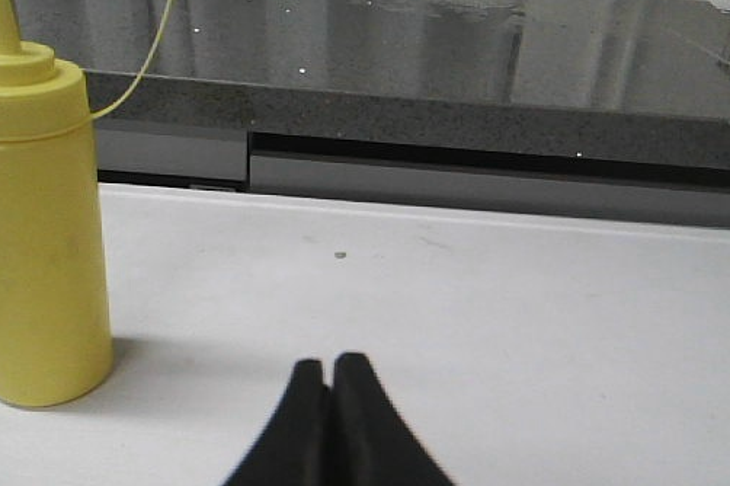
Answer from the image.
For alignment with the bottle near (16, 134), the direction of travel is left.
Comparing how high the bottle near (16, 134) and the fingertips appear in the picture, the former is higher.
